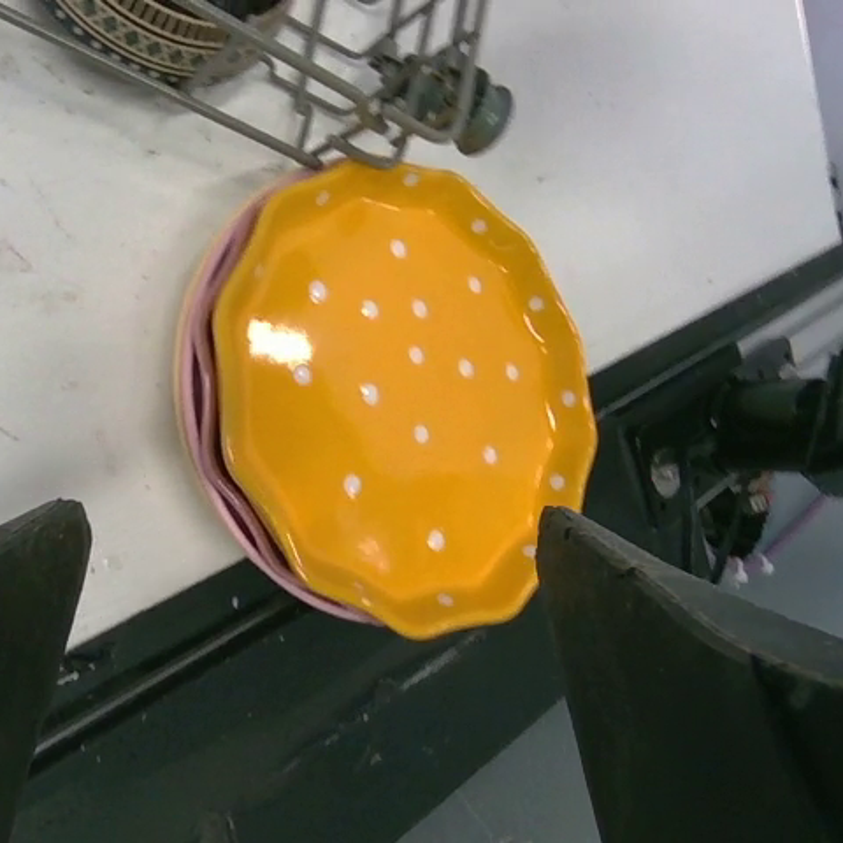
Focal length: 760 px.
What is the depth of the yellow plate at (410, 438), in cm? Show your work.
Physical size ~ 18.9 cm
Edges: (364, 167), (442, 633)
Apparent size = sqrt((442 - 364)**2 + (633 - 167)**2) = 472 px
Depth = focal length * physical size / apparent size = 760 * 18.9 / 472 = 30.4 cm
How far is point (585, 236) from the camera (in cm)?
45.1
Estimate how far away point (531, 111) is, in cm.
42.5
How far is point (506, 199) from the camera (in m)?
0.416
